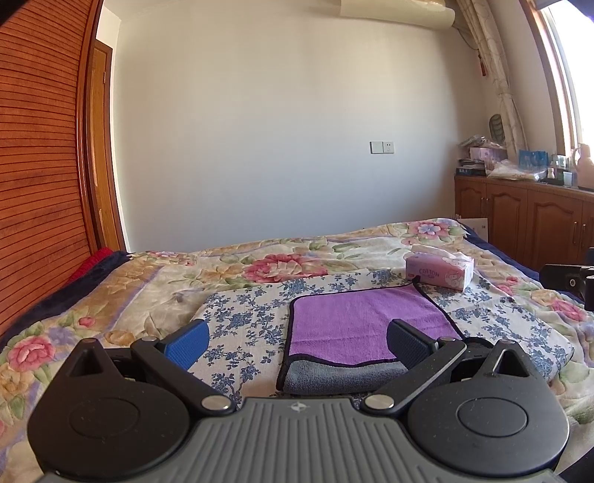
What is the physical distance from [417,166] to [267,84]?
117.4 centimetres

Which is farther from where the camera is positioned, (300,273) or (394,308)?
(300,273)

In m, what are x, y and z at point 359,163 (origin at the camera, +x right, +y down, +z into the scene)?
(0.396, -0.624, 1.742)

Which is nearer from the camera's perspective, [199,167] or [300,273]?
[300,273]

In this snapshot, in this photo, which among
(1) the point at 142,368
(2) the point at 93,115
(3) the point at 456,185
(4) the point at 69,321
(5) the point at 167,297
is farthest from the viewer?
(3) the point at 456,185

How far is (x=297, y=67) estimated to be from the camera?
60.11 inches

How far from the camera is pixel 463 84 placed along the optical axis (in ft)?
5.10

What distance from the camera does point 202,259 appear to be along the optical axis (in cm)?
100.2

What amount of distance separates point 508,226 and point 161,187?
223.9 cm

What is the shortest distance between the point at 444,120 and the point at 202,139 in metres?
1.72

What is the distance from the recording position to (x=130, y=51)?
1358mm

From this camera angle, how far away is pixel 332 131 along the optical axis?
5.491 ft

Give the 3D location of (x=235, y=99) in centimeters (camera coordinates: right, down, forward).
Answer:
(-42.3, -103.8, 157.1)

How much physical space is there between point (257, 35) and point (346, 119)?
0.88 m

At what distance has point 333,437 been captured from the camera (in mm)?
49

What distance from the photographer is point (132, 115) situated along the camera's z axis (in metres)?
1.53

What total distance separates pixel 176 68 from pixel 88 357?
2095 millimetres

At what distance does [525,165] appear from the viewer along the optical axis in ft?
4.05

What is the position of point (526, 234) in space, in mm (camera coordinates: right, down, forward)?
(1214, -124, 1112)

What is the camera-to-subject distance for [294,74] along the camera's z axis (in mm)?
1540

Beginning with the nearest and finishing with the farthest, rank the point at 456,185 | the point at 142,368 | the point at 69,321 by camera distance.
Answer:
the point at 142,368 < the point at 69,321 < the point at 456,185

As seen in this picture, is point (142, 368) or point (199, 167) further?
point (199, 167)

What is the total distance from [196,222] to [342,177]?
1036mm
